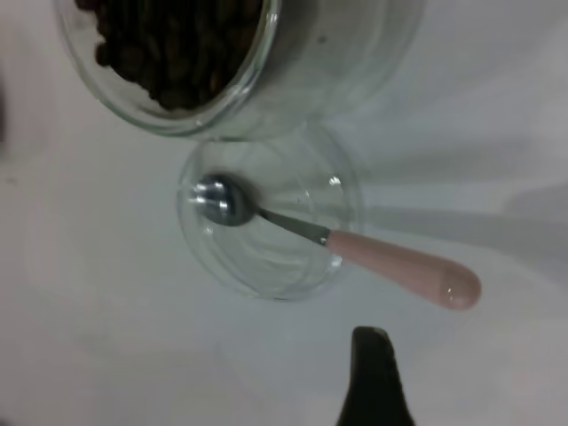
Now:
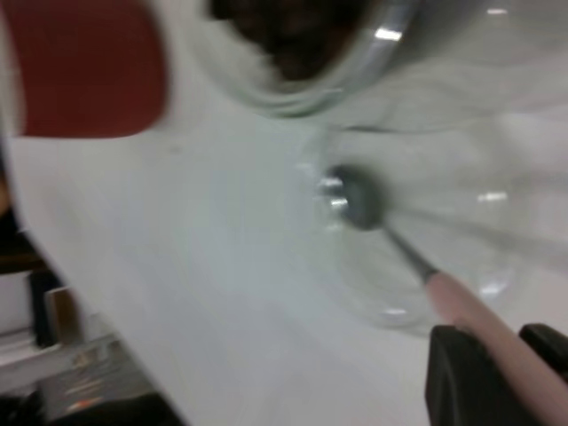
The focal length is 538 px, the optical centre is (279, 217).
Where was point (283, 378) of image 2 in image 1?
[178, 371]
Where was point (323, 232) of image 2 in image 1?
[202, 232]
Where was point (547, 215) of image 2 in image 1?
[369, 189]
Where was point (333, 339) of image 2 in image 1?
[221, 322]
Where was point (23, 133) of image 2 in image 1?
out of view
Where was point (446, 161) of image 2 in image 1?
[296, 160]
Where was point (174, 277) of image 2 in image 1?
[45, 307]
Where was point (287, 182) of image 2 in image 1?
[163, 195]
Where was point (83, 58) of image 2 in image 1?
out of view
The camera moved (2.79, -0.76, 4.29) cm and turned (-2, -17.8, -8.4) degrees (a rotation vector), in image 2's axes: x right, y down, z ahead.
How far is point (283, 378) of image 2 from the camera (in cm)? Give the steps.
Match in image 1: (178, 371)
Lens distortion: small
Corrected for the turn = (178, 371) rotated by (2, 17.8, 8.4) degrees = (327, 345)
Shift in x = 327 - 283 = 44 px
Pixels from centre = 327 - 279 = 48 px
Depth = (focal length * move right - pixels from centre * move ahead) / shift = (538 * 2.79 - 48 * 4.29) / 44 = (1501.02 - 205.92) / 44 = 1295.1 / 44 = 29.4 cm
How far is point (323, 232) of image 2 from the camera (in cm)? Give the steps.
Match in image 1: (202, 232)
Lens distortion: small
Corrected for the turn = (202, 232) rotated by (2, 17.8, 8.4) degrees = (370, 214)
Shift in x = 370 - 323 = 47 px
Pixels from centre = 370 - 279 = 91 px
Depth = (focal length * move right - pixels from centre * move ahead) / shift = (538 * 2.79 - 91 * 4.29) / 47 = (1501.02 - 390.39) / 47 = 1110.63 / 47 = 23.6 cm
